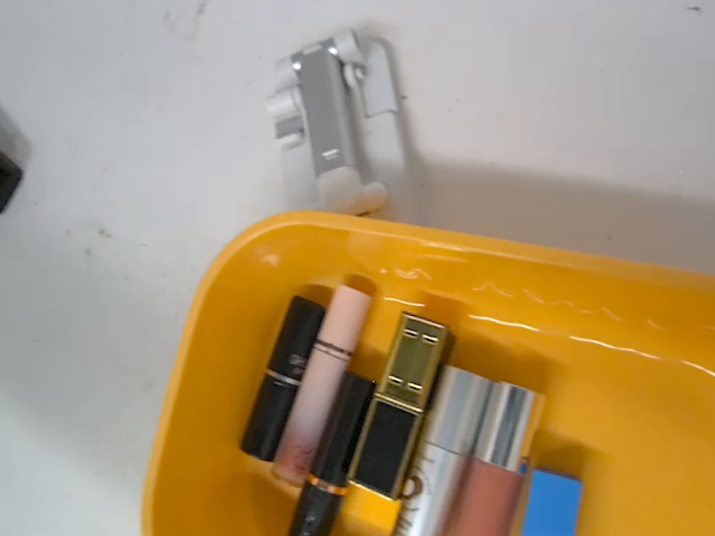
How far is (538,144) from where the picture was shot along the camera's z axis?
279 mm

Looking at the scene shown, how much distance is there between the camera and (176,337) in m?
0.32

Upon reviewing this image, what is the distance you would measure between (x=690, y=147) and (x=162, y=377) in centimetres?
28.0

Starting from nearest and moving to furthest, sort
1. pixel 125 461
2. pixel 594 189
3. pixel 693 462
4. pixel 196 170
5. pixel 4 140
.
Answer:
1. pixel 693 462
2. pixel 594 189
3. pixel 125 461
4. pixel 196 170
5. pixel 4 140

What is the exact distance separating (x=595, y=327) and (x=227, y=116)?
0.23m

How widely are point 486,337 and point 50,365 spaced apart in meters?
0.26

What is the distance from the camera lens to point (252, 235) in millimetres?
239

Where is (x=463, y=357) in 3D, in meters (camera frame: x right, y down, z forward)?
(0.049, 0.039, 0.263)

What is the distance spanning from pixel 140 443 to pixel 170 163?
6.01 inches

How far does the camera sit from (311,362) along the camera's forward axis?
0.27 meters

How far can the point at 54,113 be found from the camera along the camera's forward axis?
1.276 feet

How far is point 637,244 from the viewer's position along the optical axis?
10.02 inches

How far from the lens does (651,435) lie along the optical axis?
0.761 feet

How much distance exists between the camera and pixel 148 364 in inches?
12.62

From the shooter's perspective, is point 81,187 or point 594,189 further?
point 81,187

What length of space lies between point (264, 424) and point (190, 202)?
0.14 m

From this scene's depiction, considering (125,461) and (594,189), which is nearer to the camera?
(594,189)

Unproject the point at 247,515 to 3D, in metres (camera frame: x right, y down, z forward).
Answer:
(-0.053, 0.112, 0.267)

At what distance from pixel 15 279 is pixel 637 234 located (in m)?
0.36

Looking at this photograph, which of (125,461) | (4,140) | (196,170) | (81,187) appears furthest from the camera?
(4,140)

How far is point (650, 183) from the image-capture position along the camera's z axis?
25.9 centimetres

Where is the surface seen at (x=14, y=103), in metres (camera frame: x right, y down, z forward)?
(-0.237, -0.104, 0.404)

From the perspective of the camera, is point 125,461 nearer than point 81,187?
Yes
